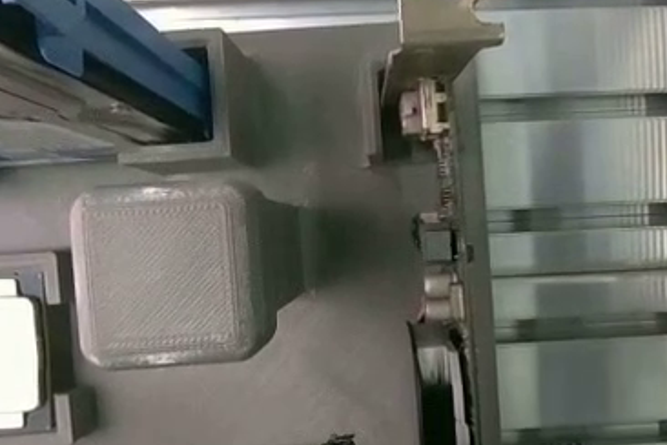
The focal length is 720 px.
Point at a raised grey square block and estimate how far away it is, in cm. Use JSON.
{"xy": [168, 278], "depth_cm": 10.8}
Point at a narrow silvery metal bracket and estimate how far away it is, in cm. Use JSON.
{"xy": [451, 20], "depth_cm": 12.9}
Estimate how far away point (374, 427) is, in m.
0.254
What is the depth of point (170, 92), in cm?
18.1
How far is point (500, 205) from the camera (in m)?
0.260
